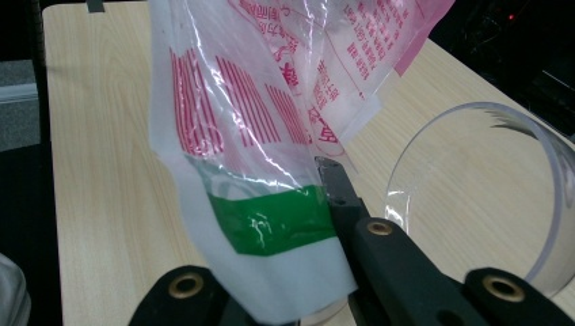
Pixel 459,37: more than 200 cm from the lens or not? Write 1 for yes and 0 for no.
0
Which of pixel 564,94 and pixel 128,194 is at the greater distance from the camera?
pixel 564,94
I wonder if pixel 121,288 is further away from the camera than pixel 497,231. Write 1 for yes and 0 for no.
0
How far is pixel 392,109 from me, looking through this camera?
39.1 cm
